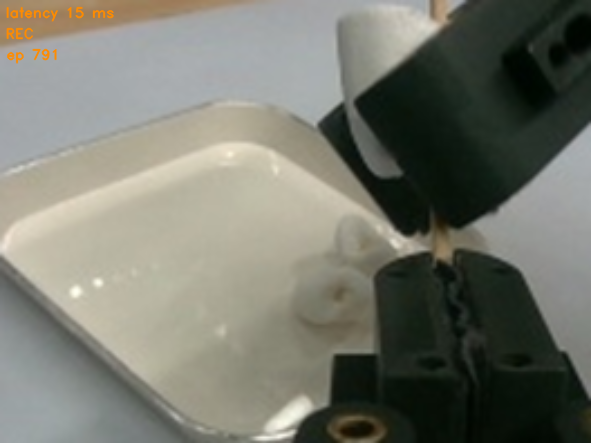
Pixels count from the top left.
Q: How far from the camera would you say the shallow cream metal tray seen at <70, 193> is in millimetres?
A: 292
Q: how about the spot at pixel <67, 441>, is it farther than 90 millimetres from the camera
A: Yep.
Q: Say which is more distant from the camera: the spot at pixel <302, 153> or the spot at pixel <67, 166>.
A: spot at pixel <302, 153>
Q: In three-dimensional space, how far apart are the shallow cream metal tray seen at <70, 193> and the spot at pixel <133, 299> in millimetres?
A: 60
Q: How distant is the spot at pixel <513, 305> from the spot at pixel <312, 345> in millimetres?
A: 166
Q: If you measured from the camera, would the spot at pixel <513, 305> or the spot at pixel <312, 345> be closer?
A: spot at pixel <513, 305>
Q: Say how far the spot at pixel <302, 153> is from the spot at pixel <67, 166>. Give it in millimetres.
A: 102
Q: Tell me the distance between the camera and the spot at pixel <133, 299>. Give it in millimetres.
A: 256
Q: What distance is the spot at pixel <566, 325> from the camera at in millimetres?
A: 278
